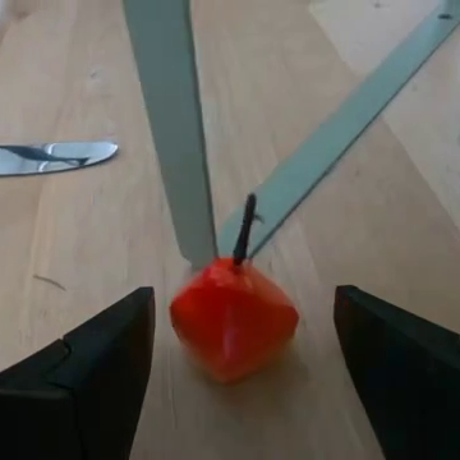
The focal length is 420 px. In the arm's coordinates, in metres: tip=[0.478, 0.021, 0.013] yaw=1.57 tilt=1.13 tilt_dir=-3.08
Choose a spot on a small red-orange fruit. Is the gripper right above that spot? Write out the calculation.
Small red-orange fruit: at (233, 317)
Where the gripper would land: (243, 302)
Offset right in the image ~ -0.002 m
Offset up in the image ~ -0.013 m
Image right, in the arm's axes = (cos(yaw), sin(yaw)) = (cos(1.57), sin(1.57)) = (0.001, 1.000)
Image up, in the arm's axes = (-sin(yaw), cos(yaw)) = (-1.000, 0.001)
Move = offset right * image right + offset up * image up = -0.002 * (0.001, 1.000) + (-0.013) * (-1.000, 0.001) = (0.013, -0.002) m
New position = tip + move = (0.478, 0.021) + (0.013, -0.002) = (0.491, 0.019) m
Distance to move = sqrt(0.013**2 + (-0.002)**2) = 0.013 m
Lined up (within 0.02 m)? 0.013 < 0.02, so yes
